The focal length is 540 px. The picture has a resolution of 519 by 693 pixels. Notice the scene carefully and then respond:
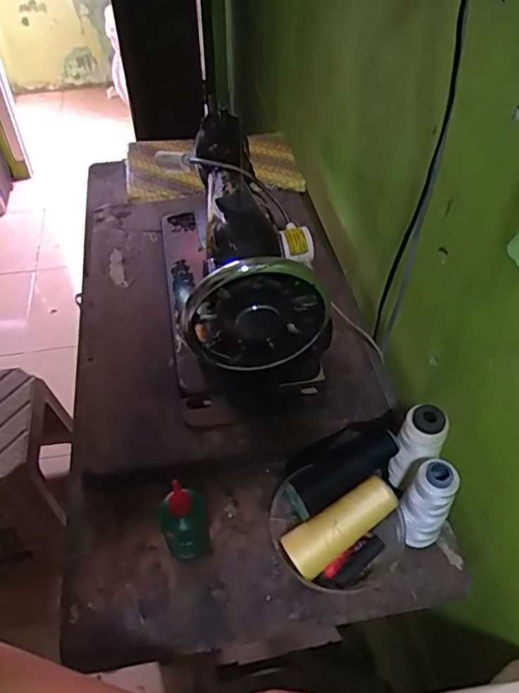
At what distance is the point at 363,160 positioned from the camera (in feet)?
2.68

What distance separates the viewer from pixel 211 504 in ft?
1.88

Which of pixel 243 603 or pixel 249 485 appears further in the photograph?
pixel 249 485

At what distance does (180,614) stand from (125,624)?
0.05 meters

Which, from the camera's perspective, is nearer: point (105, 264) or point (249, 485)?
point (249, 485)

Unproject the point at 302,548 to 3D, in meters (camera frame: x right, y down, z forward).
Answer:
(0.039, 0.183, 0.494)

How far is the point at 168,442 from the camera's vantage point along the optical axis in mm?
593

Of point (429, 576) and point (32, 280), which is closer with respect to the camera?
point (429, 576)

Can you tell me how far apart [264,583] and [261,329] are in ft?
0.81

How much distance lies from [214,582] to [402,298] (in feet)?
1.27

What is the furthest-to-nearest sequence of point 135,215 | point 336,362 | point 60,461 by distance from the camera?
point 60,461
point 135,215
point 336,362

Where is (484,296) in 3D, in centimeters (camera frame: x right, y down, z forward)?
(21.9, -4.9, 53.0)

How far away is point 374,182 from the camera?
0.80m

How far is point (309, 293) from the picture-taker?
1.642 ft

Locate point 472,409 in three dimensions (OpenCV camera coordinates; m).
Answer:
(0.225, 0.067, 0.575)

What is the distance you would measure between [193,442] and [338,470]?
0.560 ft

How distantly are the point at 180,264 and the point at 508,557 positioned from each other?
552 millimetres

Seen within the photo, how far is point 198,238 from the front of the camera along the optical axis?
2.687 ft

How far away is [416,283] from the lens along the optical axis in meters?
0.65

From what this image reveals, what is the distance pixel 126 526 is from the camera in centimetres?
58.1

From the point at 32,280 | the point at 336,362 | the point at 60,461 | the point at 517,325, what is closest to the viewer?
the point at 517,325

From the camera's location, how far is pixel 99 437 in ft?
1.99

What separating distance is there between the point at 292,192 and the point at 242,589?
65.7 cm
